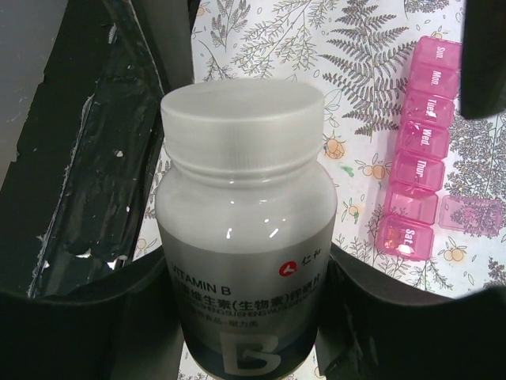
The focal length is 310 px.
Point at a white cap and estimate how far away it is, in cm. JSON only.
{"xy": [239, 127], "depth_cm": 6.1}
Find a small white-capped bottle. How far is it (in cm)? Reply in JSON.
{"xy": [247, 203], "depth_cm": 6.9}
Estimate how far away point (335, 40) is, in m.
0.303
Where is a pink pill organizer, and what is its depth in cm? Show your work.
Position in the image: (405, 235)
Edges: (396, 143), (446, 153)
Size in pixels = √((446 - 396)² + (153 - 143)²) = 51 px
True size ≈ 4.1 cm
Depth = focal length × true size / size in pixels = 310 × 4.1 / 51 = 24.9 cm
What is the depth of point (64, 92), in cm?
29.3
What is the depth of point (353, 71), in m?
0.296
